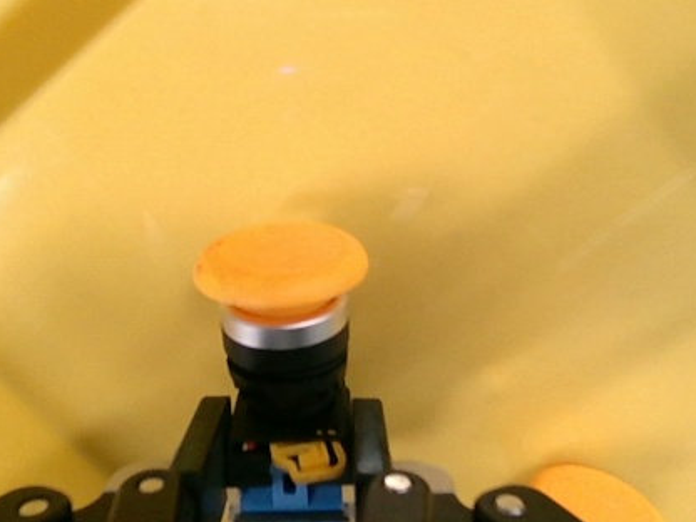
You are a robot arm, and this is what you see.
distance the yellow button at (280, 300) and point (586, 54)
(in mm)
108

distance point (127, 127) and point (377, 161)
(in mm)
67

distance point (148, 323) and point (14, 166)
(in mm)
56

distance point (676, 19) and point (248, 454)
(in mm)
154

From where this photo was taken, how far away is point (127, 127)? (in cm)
16.6

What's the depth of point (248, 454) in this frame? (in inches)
5.7

